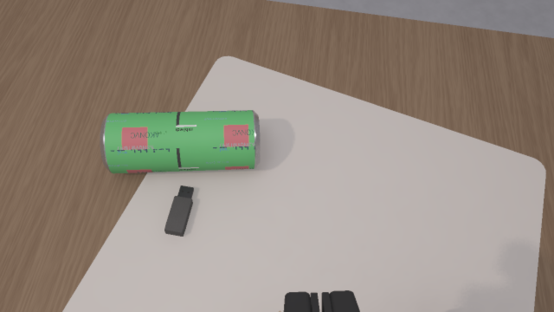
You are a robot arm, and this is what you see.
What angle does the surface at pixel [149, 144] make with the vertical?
Roughly 54 deg.
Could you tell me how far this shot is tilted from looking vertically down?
Roughly 32 deg.
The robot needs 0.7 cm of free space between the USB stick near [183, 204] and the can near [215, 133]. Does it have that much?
Yes.
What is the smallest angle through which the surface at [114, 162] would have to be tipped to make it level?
Roughly 71 deg.
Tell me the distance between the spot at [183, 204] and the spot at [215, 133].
Roughly 6.8 cm.
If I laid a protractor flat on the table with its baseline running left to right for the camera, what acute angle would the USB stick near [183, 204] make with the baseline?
Roughly 81 deg.
